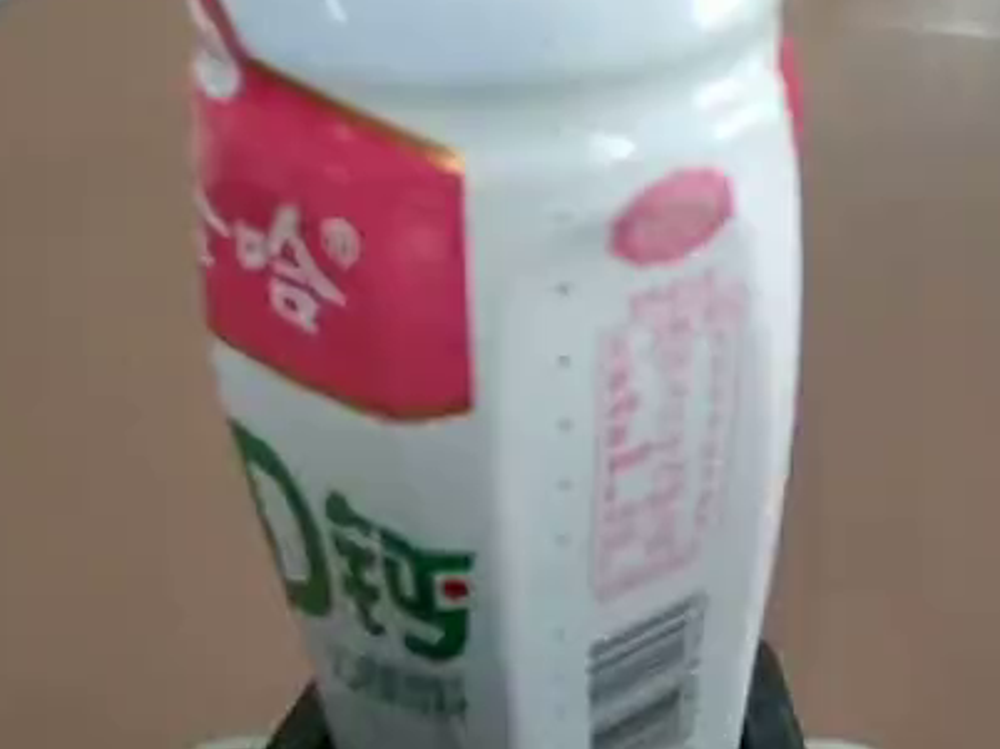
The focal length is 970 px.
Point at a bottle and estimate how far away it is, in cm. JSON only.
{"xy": [496, 170], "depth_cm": 6.2}
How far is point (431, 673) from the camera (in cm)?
8.9
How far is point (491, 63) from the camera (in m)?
0.061
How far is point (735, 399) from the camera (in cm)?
8.0
